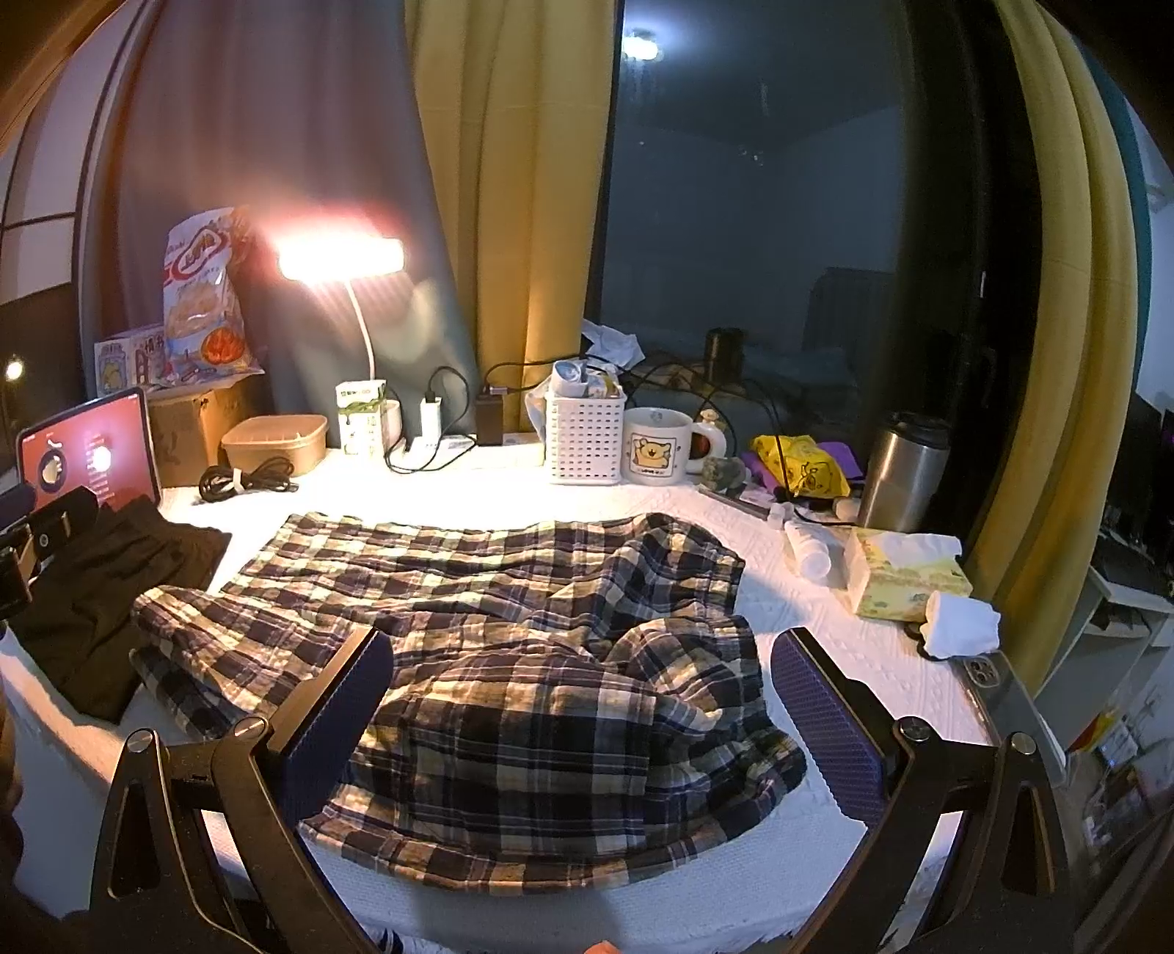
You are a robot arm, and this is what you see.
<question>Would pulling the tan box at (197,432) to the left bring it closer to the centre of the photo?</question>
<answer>no</answer>
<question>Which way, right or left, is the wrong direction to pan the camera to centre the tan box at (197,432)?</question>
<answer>right</answer>
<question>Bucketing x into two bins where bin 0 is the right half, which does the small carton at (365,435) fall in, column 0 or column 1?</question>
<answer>column 1</answer>
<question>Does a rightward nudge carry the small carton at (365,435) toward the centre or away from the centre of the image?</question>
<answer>toward the centre</answer>
